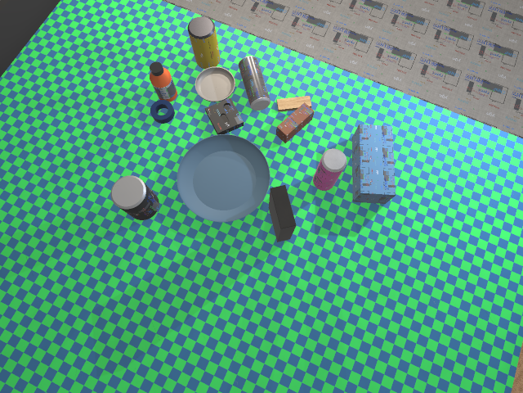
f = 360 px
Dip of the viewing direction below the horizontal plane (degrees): 73°
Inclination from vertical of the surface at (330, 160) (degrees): 90°
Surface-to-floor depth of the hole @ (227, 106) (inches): 0.3 inches
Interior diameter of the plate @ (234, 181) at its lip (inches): 8.6 inches
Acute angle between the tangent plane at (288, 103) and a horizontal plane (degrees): 0°
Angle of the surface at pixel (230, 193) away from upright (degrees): 90°
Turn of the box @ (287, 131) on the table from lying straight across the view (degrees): 44°
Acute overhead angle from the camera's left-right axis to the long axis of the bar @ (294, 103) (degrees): 7°
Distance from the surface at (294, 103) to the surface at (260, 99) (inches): 3.9 inches
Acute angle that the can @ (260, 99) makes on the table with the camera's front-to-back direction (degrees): 16°
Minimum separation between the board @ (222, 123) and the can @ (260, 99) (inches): 1.3 inches
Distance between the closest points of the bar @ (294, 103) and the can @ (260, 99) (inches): 0.8 inches
